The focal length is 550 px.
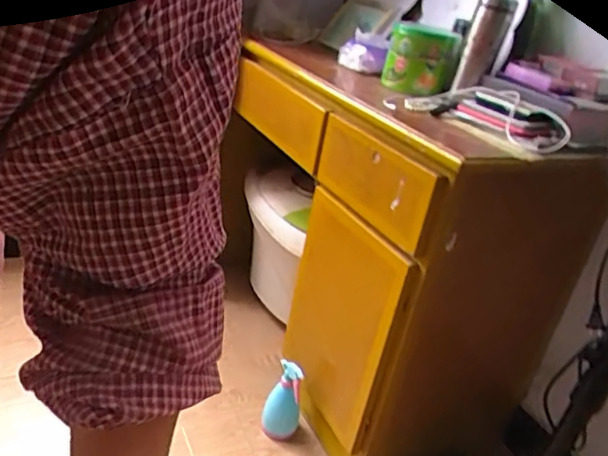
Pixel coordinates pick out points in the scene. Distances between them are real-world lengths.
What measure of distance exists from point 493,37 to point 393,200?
407 millimetres

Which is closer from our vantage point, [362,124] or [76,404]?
[76,404]

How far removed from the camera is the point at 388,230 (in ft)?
3.114

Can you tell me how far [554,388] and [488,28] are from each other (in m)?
0.681

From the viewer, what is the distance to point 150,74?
0.795ft

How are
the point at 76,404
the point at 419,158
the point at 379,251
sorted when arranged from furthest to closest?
1. the point at 379,251
2. the point at 419,158
3. the point at 76,404

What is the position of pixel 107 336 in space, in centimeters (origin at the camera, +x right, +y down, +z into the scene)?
(-12.0, 6.6, 33.4)

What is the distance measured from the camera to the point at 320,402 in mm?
1202

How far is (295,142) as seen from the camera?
120.0cm

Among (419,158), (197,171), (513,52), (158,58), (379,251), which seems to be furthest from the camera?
(513,52)

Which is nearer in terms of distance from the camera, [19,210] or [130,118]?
[130,118]

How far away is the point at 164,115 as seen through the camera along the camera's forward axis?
25.7 centimetres

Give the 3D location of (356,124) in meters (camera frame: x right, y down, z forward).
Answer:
(0.097, -0.192, 1.021)

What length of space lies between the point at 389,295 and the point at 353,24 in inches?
31.78

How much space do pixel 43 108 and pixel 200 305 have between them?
0.162m

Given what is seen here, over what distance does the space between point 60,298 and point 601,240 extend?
3.136ft

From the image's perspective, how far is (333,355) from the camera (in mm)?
1145

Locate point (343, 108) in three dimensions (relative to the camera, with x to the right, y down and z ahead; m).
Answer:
(0.075, -0.231, 1.062)

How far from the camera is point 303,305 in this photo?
1233mm

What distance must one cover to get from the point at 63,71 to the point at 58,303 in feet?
0.527

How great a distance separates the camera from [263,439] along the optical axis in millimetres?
1254

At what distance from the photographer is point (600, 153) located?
990 mm

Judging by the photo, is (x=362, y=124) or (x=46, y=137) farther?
(x=362, y=124)
